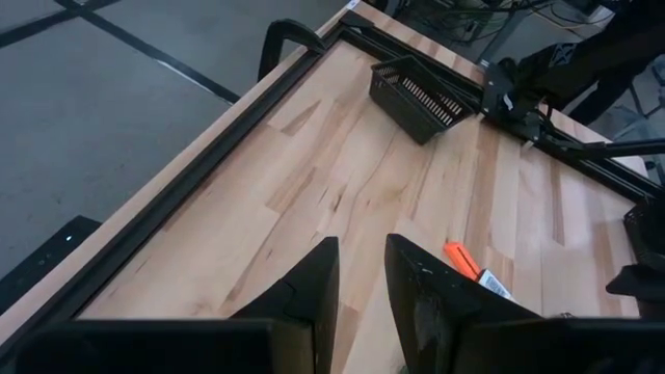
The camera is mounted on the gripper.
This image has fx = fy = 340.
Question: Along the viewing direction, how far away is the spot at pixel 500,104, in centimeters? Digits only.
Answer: 64.3

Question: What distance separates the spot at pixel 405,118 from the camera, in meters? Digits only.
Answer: 0.542

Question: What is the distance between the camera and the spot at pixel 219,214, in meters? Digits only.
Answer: 0.370

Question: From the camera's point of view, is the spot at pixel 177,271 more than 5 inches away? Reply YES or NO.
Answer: YES

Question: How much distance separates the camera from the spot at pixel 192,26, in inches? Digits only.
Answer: 75.4

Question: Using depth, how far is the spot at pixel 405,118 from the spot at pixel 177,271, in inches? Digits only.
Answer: 15.6

